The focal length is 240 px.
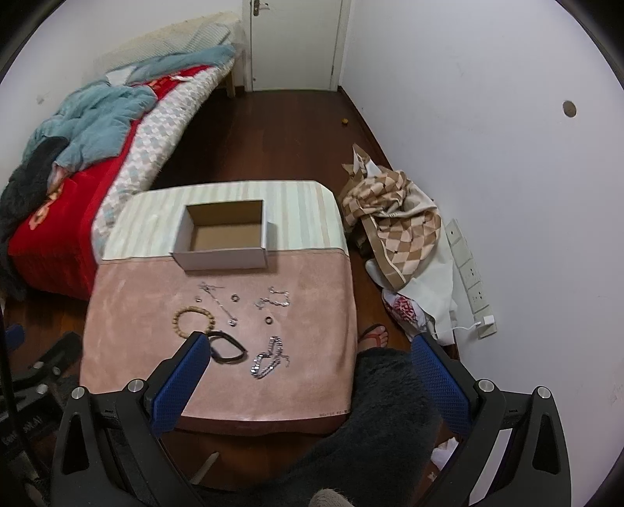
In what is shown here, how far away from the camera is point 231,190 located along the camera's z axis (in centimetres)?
56.5

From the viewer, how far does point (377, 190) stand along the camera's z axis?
826mm

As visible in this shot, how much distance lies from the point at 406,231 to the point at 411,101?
69.6 centimetres

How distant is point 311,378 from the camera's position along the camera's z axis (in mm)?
373

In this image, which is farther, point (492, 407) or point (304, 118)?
point (304, 118)

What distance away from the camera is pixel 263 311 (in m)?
0.425

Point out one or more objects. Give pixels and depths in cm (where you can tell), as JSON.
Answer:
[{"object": "thin necklace", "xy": [232, 321]}, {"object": "small silver bracelet", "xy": [275, 298]}, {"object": "silver chain bracelet", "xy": [269, 357]}, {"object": "checkered bag", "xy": [394, 222], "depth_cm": 89.1}, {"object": "wooden bead bracelet", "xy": [193, 320]}, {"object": "black band", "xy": [228, 346]}]

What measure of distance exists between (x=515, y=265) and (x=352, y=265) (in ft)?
2.116

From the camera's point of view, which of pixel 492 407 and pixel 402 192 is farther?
pixel 402 192

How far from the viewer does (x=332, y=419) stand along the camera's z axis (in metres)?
0.341

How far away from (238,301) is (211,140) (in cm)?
145.9

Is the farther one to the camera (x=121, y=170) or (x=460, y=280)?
(x=460, y=280)

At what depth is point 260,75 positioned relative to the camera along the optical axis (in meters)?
1.763

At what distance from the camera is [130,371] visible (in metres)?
0.331

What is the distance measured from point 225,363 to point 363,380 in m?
0.255

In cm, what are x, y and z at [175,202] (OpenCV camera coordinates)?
(-34.8, -16.3, 53.7)

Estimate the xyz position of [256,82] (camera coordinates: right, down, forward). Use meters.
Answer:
(-0.530, -1.808, 1.841)

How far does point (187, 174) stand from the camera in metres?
1.225
